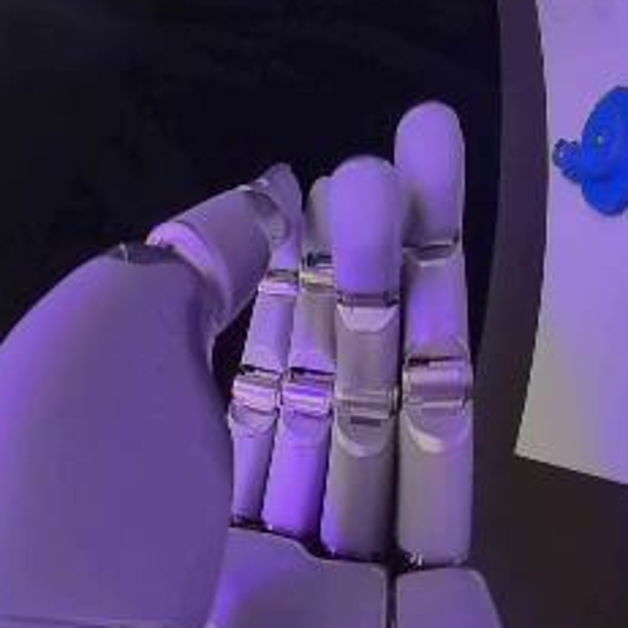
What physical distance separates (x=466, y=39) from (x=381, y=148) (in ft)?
0.956

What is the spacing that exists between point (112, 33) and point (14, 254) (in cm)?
43.9

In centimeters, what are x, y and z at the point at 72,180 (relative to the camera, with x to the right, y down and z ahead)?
(-44.1, -20.8, 56.8)

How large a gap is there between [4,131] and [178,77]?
0.425m

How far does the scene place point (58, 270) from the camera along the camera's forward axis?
542mm

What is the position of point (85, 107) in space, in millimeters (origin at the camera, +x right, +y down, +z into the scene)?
(-435, -343, 591)

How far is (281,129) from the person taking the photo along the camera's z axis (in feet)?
1.988

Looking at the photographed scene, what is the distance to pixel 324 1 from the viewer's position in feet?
2.128

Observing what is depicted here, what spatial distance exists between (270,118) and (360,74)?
181 millimetres

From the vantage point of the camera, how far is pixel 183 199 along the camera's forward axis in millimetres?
577

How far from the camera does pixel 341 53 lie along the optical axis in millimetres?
634

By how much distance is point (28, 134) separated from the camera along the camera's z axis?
1.890 feet

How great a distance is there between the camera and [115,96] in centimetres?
59.8

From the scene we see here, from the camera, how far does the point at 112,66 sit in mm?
607

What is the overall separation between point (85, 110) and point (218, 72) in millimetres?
279

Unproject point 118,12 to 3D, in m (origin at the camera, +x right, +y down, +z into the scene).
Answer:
(-0.391, -0.549, 0.628)

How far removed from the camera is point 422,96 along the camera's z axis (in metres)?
0.630

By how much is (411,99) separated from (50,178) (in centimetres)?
69.4
